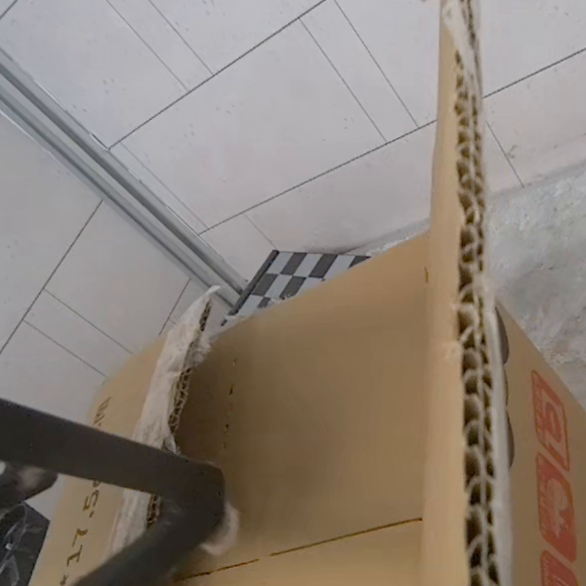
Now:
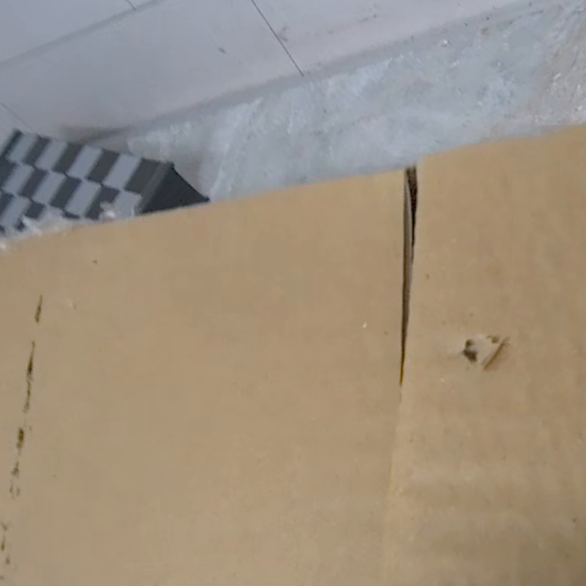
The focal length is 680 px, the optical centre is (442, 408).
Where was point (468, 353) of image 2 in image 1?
moved
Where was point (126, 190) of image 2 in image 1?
hidden
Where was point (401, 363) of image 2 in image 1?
moved
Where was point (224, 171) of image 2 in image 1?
hidden
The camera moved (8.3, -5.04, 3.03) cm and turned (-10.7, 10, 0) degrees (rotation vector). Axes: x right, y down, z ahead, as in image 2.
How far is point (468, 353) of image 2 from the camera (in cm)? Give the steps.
In image 1: it moved, so can't triangulate
Depth by eye ≈ 12.0 cm
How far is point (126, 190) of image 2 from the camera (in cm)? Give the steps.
In image 1: hidden, so can't triangulate
Depth by eye ≈ 49.5 cm
